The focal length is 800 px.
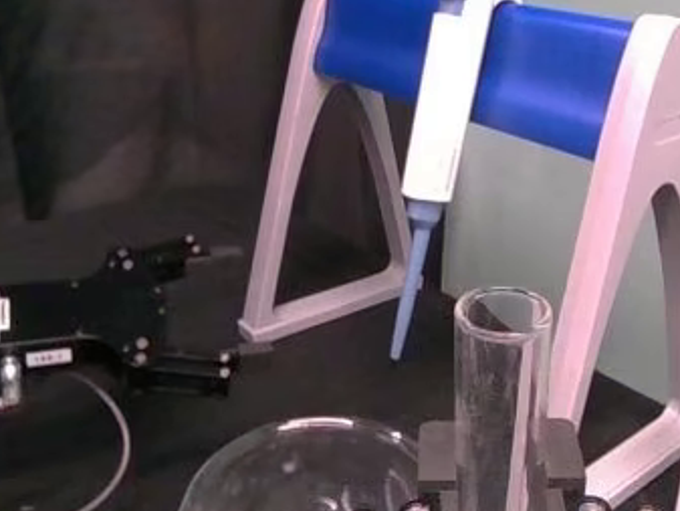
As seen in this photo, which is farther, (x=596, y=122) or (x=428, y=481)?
(x=596, y=122)

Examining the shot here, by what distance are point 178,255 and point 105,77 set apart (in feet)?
1.412

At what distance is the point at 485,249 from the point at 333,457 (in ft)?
2.479

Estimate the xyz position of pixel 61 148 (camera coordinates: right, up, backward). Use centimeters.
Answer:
(-28.5, 11.2, -85.2)

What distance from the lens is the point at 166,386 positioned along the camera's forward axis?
0.432 meters

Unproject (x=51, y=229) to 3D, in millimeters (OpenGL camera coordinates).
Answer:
(-285, 28, -832)

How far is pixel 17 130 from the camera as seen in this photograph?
2.669 feet

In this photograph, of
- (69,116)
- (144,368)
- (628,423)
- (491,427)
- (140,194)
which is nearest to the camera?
(491,427)

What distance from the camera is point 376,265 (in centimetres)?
74.9

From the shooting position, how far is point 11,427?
0.535 meters

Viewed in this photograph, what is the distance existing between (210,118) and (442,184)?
1.762 feet

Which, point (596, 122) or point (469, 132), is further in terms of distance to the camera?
point (469, 132)

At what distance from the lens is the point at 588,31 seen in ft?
1.232

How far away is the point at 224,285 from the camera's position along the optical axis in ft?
2.317

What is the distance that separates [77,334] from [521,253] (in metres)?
0.693

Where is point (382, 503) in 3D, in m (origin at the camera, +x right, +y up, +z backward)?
(0.019, -0.104, -0.342)

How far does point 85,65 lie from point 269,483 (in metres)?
0.614

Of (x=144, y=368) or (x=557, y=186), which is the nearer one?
(x=144, y=368)

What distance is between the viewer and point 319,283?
72.0 cm

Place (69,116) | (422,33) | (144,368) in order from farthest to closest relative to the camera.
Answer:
(69,116), (422,33), (144,368)

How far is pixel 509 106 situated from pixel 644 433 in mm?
225

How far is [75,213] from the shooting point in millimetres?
870

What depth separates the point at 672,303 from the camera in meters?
0.445
